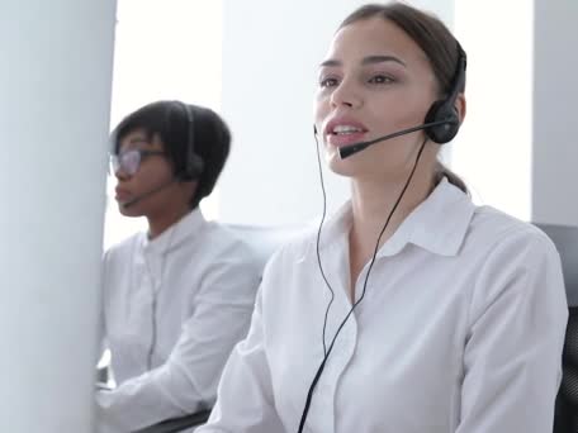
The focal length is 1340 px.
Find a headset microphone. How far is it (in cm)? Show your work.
Pixel: (383, 138)
Opposite edges: (340, 153), (450, 120)
Size in pixels = √((450 - 340)² + (153 - 120)²) = 115 px
Actual size ≈ 14.1 cm
Distance = focal length · actual size / size in pixels = 1340 · 14.1 / 115 = 164.3 cm
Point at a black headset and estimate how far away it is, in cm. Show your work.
Pixel: (448, 106)
Opposite edges: (436, 142), (464, 51)
Size in pixels = √((464 - 436)² + (142 - 51)²) = 95 px
Actual size ≈ 12.0 cm
Distance = focal length · actual size / size in pixels = 1340 · 12.0 / 95 = 169.3 cm
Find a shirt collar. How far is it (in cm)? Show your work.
Pixel: (418, 225)
Opposite edges: (322, 236), (473, 214)
Size in pixels = √((473 - 322)² + (236 - 214)²) = 153 px
Actual size ≈ 18.9 cm
Distance = focal length · actual size / size in pixels = 1340 · 18.9 / 153 = 165.5 cm
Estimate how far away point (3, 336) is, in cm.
145.7
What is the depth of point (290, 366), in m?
1.677
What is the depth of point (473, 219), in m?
1.665
